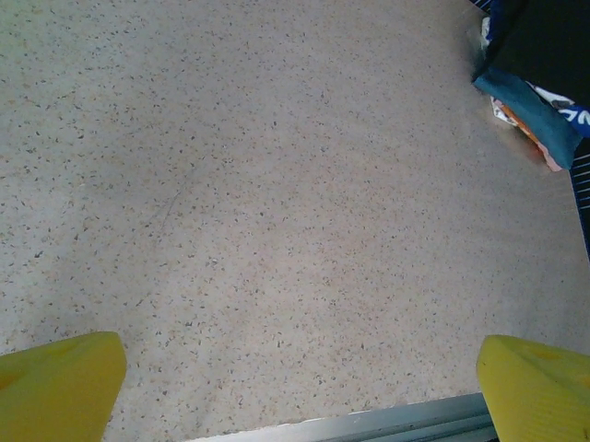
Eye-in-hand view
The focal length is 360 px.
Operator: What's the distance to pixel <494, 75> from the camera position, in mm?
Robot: ~619 mm
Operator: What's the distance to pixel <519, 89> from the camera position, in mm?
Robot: ~613 mm
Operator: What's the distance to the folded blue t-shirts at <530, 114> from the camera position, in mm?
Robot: ~618 mm
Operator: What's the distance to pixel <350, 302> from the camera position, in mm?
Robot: ~384 mm
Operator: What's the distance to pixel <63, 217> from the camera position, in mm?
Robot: ~267 mm
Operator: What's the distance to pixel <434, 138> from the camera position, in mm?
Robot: ~532 mm
